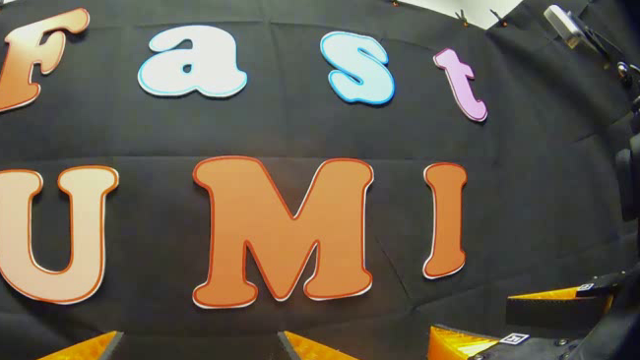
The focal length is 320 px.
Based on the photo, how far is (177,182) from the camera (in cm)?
53.5

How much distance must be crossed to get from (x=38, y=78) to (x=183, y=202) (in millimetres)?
479

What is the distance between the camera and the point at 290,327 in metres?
0.573

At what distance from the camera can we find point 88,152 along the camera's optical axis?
1.566 ft

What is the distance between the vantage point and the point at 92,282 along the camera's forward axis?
431 millimetres

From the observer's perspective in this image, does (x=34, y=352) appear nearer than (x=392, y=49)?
Yes

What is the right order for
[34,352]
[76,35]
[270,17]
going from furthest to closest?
[270,17] > [76,35] > [34,352]

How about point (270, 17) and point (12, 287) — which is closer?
point (12, 287)

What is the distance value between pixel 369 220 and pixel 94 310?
0.597m

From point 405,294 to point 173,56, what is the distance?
2.647 ft

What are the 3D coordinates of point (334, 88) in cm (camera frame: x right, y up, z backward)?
(4.5, 24.0, -71.5)

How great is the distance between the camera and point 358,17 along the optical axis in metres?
0.833

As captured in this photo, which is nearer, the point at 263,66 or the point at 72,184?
the point at 72,184

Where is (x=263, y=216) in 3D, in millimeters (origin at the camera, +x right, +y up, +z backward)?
(-104, -78, -577)

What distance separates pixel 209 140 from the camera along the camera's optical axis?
57.7 centimetres

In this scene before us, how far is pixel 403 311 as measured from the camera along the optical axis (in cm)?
68.1

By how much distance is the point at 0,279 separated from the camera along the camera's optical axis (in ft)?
1.154

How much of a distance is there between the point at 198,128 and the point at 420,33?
2.742 feet

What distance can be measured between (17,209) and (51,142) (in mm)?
176

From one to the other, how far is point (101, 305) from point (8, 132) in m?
0.474

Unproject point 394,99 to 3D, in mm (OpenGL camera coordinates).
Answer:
(206, 228, -785)

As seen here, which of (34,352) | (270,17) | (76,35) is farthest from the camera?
(270,17)

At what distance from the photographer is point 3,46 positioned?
16.41 inches
